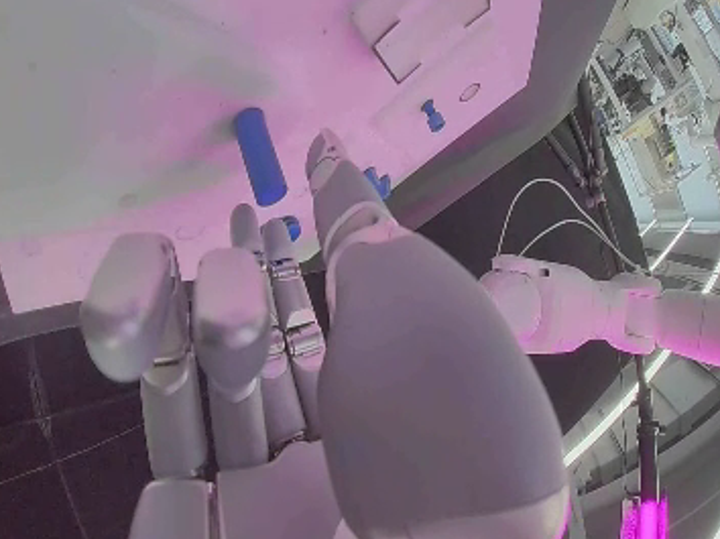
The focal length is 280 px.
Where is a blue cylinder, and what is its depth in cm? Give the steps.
Location: (255, 141)
Opposite edges: (246, 111), (274, 202)
Size in the image = sqrt((274 - 246)^2 + (202 - 111)^2) = 95 px
Actual size ≈ 4.3 cm
Distance from the camera = focal length * actual size / size in the image = 280 * 4.3 / 95 = 12.7 cm
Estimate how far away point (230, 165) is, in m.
0.16
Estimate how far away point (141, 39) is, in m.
0.07
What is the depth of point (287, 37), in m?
0.11
